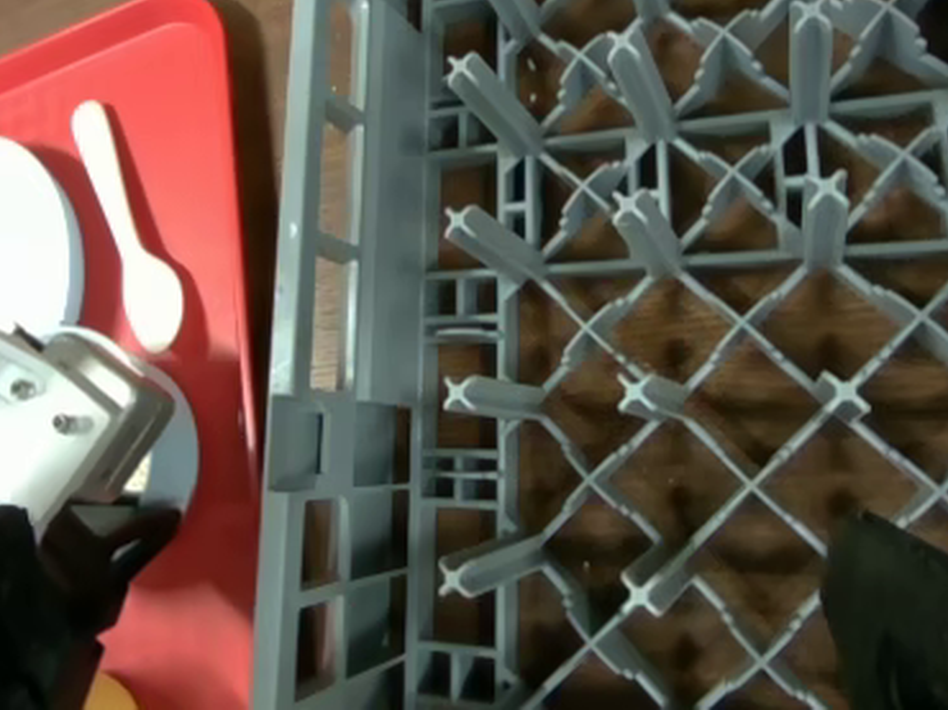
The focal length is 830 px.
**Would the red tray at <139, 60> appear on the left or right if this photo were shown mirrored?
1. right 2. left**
1.

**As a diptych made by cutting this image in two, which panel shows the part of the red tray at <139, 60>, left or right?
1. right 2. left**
2.

